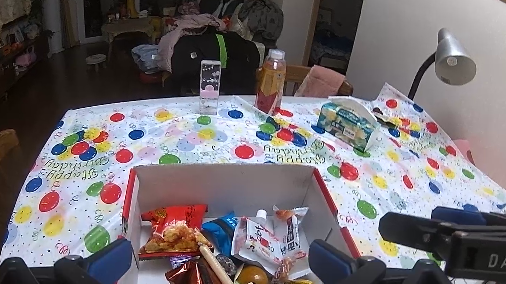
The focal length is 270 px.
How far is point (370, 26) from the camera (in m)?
1.10
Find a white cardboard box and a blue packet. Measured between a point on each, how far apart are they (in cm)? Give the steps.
White cardboard box: pixel (242, 190), depth ≈ 42.2 cm
Blue packet: pixel (218, 231), depth ≈ 39.5 cm
Difference in the image plane ≈ 7.0 cm
Depth difference = 42.2 − 39.5 = 2.7 cm
Total distance = √(difference in the image plane² + depth difference²) = √(7.0² + 2.7²) = 7.5 cm
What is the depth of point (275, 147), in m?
0.63
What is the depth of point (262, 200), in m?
0.44
